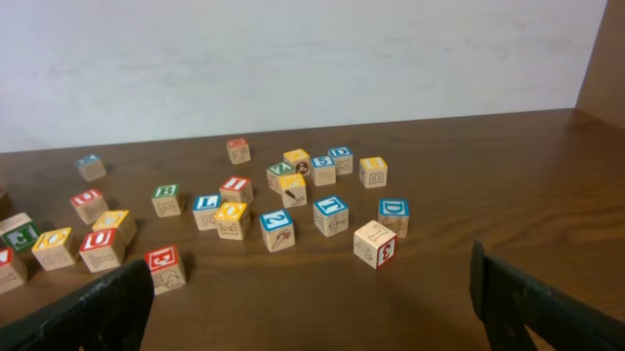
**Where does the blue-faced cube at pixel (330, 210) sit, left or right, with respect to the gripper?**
right

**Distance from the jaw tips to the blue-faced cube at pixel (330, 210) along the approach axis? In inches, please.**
8.9 inches

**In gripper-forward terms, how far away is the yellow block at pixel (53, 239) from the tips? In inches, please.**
7.8 inches

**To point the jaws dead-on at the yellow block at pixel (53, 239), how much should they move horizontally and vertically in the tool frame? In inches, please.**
left 10.7 inches; down 5.1 inches

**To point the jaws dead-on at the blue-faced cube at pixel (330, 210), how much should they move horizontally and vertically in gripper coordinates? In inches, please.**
right 0.8 inches; down 4.3 inches

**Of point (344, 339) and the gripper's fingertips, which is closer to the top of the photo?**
the gripper's fingertips

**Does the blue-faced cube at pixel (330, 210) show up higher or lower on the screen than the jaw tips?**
higher

